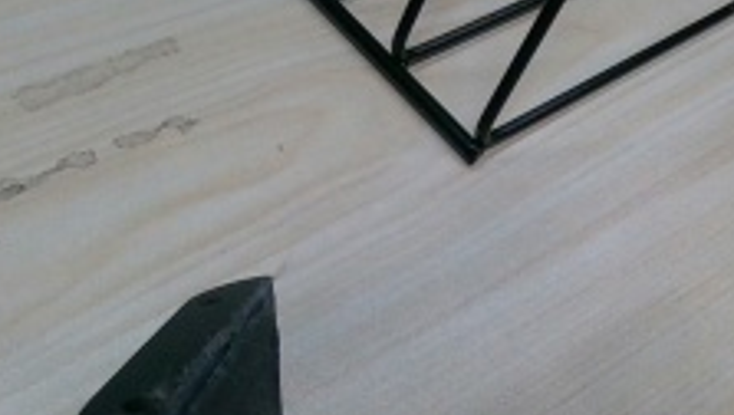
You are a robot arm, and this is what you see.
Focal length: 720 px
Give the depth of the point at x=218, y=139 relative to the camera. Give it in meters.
0.17

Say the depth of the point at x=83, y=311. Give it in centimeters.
15

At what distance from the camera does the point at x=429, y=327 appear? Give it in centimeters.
14

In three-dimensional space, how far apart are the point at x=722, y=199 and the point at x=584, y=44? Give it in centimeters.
6

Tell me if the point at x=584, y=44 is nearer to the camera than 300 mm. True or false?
true

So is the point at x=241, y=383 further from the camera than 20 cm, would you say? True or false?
false

